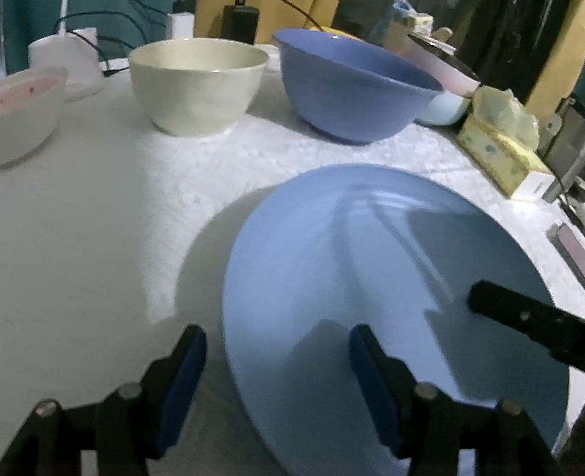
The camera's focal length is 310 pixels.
how far away is the spot at x=344, y=44 from the spot at x=228, y=117
A. 0.386 m
B. 0.179 m
Answer:
B. 0.179 m
Depth to the spot at x=344, y=44, please.
A. 0.293 m
B. 0.065 m
C. 0.623 m
D. 0.138 m
Answer:
A. 0.293 m
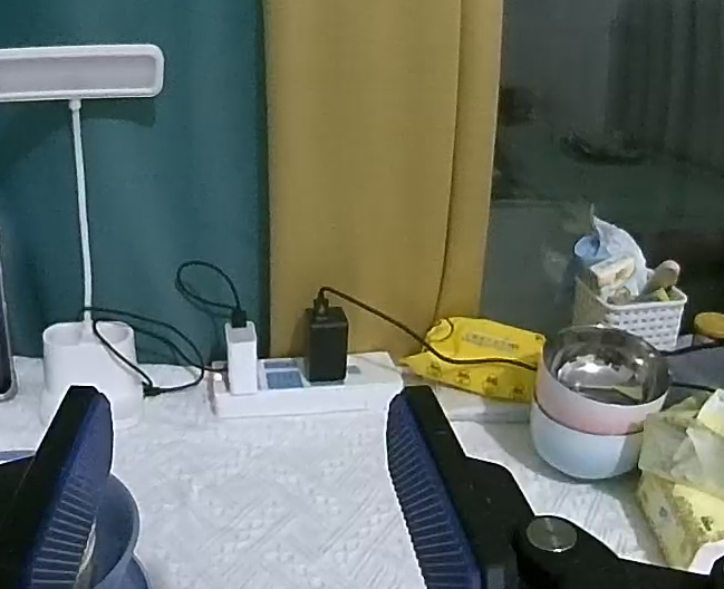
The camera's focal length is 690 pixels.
how far away is the spot at x=548, y=171 from the spot at x=161, y=172
A. 0.680 m
B. 1.168 m
Answer:
A. 0.680 m
Depth to the spot at x=553, y=481, please.
A. 0.127 m
B. 0.574 m
C. 0.270 m
Answer:
B. 0.574 m
